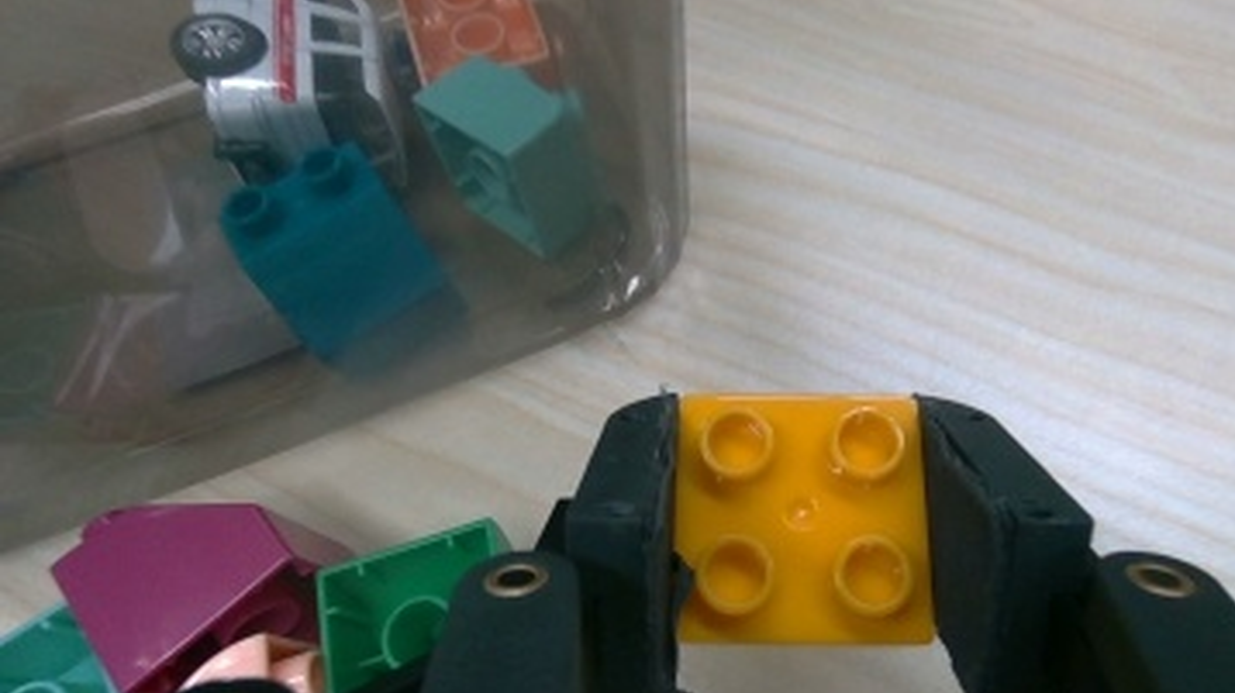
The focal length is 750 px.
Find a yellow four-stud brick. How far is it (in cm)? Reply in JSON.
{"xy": [802, 525], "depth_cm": 9.3}
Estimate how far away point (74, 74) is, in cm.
22.0
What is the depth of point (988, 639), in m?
0.07
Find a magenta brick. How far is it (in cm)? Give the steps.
Location: (177, 567)
Edge pixels: (79, 625), (293, 546)
Apparent span = √((293 − 79)² + (625 − 546)²) = 228 px
Real span ≈ 3.5 cm
Distance from the camera = focal length × real span / apparent span = 750 × 3.5 / 228 = 11.5 cm
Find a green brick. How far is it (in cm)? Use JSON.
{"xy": [405, 598], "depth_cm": 13.2}
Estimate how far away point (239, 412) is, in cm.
16.4
